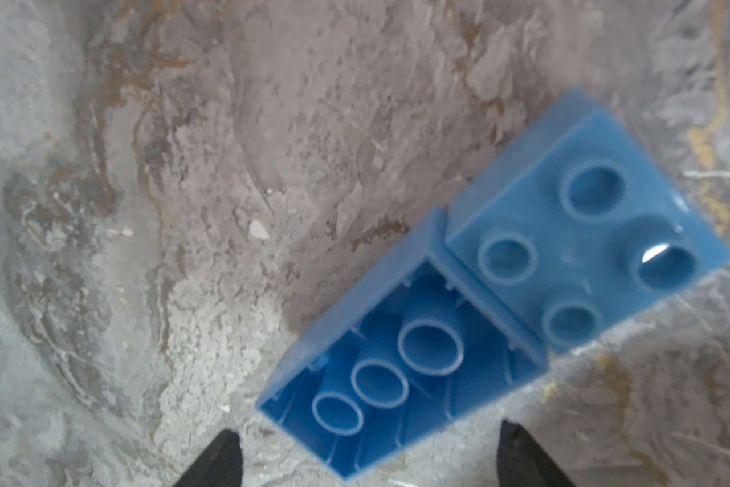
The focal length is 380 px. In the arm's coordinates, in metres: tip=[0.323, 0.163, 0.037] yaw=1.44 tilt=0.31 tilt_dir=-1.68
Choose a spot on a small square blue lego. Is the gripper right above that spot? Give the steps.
Small square blue lego: pixel (575, 229)
Spot straight below the gripper: (364, 439)
Gap right in the image: about 0.035 m
Gap up in the image: about 0.060 m
Image right, in the arm's axes = (cos(yaw), sin(yaw)) = (cos(1.44), sin(1.44)) = (0.130, 0.991)
Image up, in the arm's axes = (-sin(yaw), cos(yaw)) = (-0.991, 0.130)
Move = gap right * image right + gap up * image up = 0.035 * (0.130, 0.991) + 0.060 * (-0.991, 0.130) = (-0.055, 0.042) m
Goal = tip + move = (0.323, 0.163) + (-0.055, 0.042) = (0.268, 0.205) m
Distance to move = sqrt((-0.055)^2 + 0.042^2) = 0.069 m
Lined up (within 0.02 m)? 0.069 >= 0.02, so no
